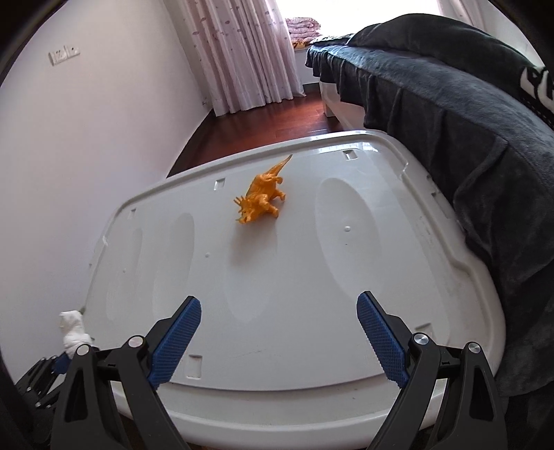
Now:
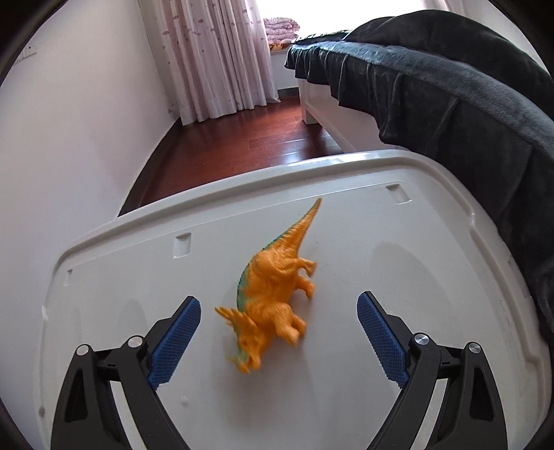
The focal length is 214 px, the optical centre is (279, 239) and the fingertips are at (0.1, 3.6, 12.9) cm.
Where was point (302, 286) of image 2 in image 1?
[278, 194]
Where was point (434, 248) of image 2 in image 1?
[365, 182]
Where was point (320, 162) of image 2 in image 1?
[305, 139]
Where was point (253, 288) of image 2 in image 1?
[252, 190]
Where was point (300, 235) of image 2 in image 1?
[278, 168]
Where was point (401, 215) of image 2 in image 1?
[348, 165]
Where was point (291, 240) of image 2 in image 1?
[273, 170]
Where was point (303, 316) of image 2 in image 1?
[277, 207]
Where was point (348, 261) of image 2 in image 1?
[307, 186]
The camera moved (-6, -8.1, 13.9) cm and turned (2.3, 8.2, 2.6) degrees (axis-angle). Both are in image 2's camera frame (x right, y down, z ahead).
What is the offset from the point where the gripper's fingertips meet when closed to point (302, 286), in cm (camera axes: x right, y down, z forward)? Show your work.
In image 1: (278, 194)
Lens distortion: small
Corrected for the turn = (278, 194) rotated by (-2.3, -8.2, -2.6) degrees = (245, 203)
Parallax in y = 203 − 286 = -83 px
Pixels from centre = 203 − 239 = -36 px
Depth = (focal length × move down − pixels from centre × move ahead) / parallax = (214 × (-8.1) − (-36) × 13.9) / (-83) = (-1733.4 − (-500.4)) / (-83) = -1233 / (-83) = 14.9 cm
Right of the camera = (x − centre x) × depth / focal length = (302 − 279) × 14.9 / 214 = 1.6 cm
Down from the camera = (y − centre y) × depth / focal length = (286 − 239) × 14.9 / 214 = 3.3 cm
Offset = (right, down, depth) − fingertips = (1.6, 3.3, 14.9) − (0.1, 3.6, 12.9) = (1.5, -0.3, 2.0) cm
If I closed now, would that point be between the fingertips? no
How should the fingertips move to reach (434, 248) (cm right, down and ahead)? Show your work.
In image 1: (365, 182)
Lens distortion: too large to triangulate
Depth by eye ≈ 15.0 cm
Right of the camera ≈ 13.5 cm
Down from the camera ≈ 0.8 cm
Offset = (right, down, depth) − fingertips = (13.5, 0.8, 15.0) − (0.1, 3.6, 12.9) = (13.4, -2.8, 2.1) cm
If I closed now, would that point be between the fingertips? no
